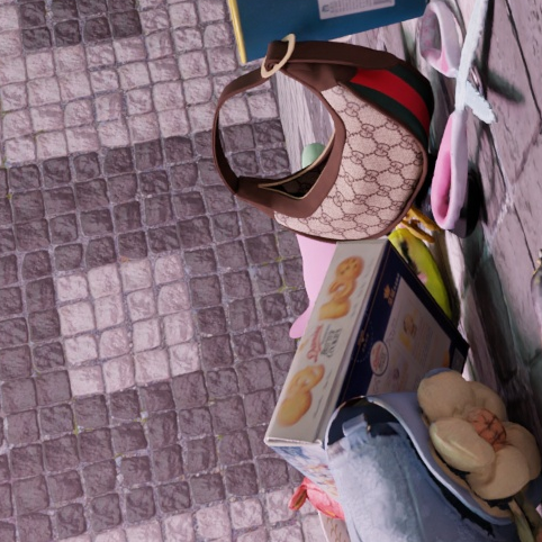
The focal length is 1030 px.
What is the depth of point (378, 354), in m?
0.65
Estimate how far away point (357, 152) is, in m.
0.64
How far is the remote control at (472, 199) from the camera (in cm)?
67.9
